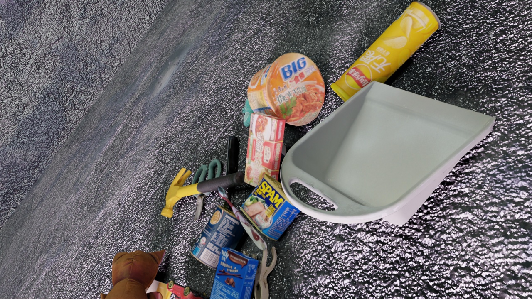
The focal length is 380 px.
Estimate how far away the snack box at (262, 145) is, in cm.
78.3
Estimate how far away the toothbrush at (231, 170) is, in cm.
91.6
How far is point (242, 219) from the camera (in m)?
0.72
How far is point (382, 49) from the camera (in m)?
0.68
